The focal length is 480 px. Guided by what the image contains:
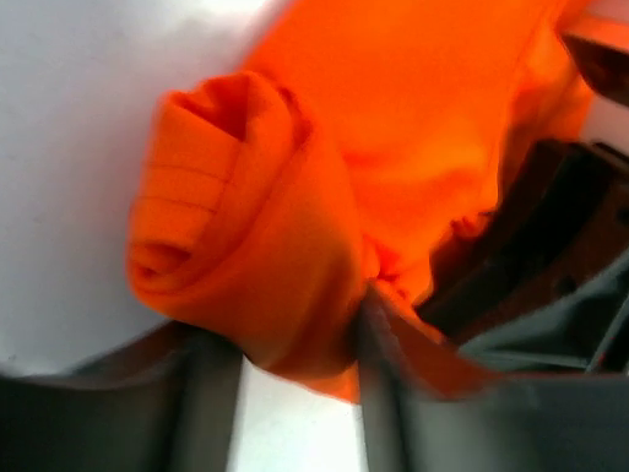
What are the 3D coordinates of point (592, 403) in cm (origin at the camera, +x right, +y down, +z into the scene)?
(1.9, 1.1, 3.2)

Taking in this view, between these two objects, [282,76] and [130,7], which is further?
[282,76]

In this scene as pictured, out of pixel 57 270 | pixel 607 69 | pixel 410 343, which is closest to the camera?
pixel 410 343

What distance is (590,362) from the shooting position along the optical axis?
0.193 metres

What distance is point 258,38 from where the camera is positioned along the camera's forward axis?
119 millimetres

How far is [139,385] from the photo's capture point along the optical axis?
0.062 meters

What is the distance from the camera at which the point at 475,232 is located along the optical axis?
213 mm

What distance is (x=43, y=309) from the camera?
0.112 meters

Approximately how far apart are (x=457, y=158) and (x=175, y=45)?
99 millimetres

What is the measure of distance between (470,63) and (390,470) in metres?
0.137

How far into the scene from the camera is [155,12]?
0.100 metres

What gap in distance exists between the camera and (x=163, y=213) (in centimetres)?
10.1

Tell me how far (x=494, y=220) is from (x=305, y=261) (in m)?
0.137

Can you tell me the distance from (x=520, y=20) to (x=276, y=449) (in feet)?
0.647

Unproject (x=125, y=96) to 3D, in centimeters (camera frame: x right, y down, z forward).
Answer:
(-4.1, -3.0, 10.4)

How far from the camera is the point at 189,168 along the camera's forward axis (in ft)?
0.332

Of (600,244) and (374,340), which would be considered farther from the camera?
(600,244)

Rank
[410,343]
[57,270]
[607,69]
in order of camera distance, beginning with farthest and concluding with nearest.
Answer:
1. [607,69]
2. [57,270]
3. [410,343]

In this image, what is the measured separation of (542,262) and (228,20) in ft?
0.544

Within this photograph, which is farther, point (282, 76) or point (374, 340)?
point (282, 76)

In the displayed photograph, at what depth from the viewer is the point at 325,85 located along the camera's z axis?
0.429 feet

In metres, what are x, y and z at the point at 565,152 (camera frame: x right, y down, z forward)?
(0.106, -0.035, 0.199)
